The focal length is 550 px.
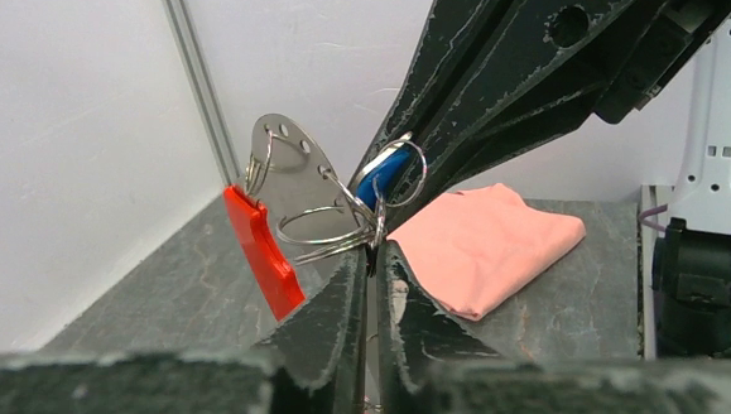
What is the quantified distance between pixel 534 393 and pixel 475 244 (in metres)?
0.681

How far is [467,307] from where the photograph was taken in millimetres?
606

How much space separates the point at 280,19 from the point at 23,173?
1.406 ft

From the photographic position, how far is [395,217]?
0.158 metres

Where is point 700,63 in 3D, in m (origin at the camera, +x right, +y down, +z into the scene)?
(0.267, -0.114, 0.420)

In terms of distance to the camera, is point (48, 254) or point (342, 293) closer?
point (342, 293)

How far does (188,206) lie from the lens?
3.227ft

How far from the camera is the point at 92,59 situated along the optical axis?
2.612 feet

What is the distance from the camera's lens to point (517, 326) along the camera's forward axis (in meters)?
0.594

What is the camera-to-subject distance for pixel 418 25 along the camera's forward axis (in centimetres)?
78.2

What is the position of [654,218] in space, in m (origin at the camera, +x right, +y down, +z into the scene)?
(0.381, 0.016, 0.707)

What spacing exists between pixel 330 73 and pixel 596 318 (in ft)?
1.782

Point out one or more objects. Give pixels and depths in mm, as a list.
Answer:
- pink cloth [480,246]: 692 mm
- oval metal tag [293,168]: 162 mm

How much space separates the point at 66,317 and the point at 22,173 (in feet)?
0.670

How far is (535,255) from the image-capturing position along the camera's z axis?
64.9 centimetres

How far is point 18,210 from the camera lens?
0.714 meters

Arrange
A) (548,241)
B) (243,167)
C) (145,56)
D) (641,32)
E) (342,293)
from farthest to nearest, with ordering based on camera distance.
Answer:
(243,167) > (145,56) > (548,241) > (641,32) > (342,293)

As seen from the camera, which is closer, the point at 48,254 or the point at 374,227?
the point at 374,227
